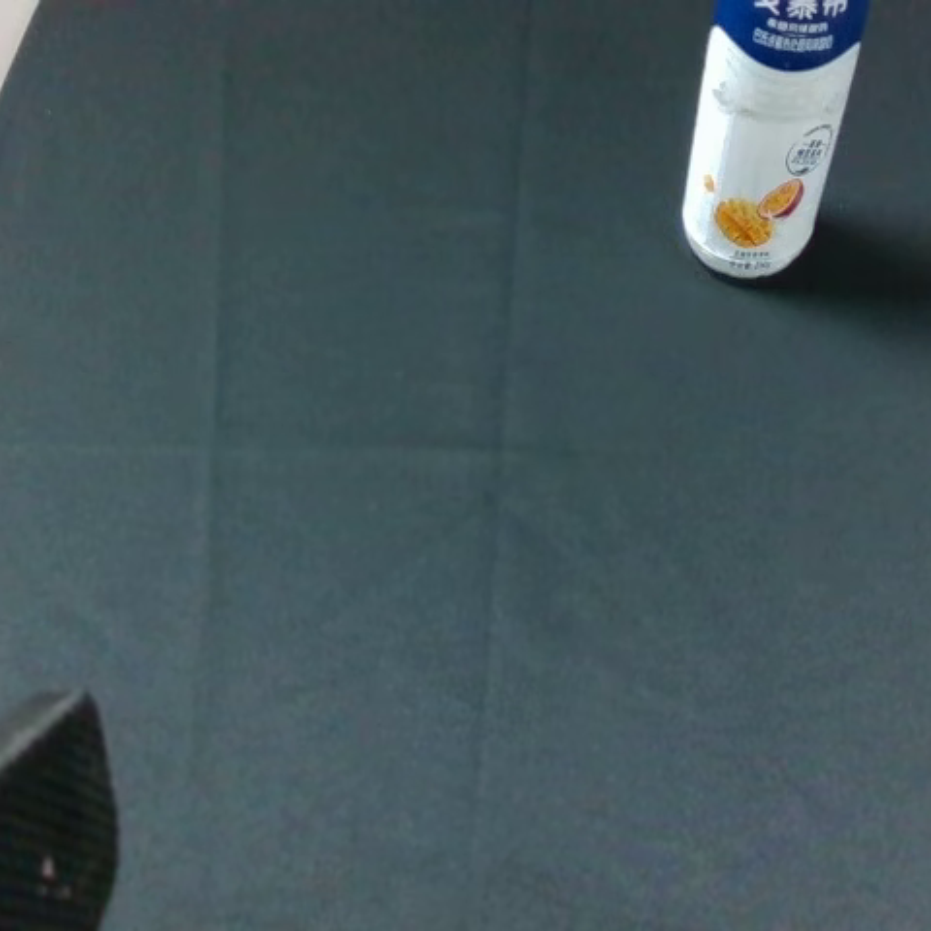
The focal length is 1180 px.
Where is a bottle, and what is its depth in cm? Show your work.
Position in the image: (767, 146)
Opposite edges: (696, 122), (835, 145)
Span in the image = √((835 - 696)² + (145 - 122)²) = 141 px
Real span ≈ 4.9 cm
Distance from the camera = focal length × real span / span in the image = 1180 × 4.9 / 141 = 41.0 cm
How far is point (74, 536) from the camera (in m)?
0.392
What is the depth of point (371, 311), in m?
0.444
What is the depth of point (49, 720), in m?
0.102
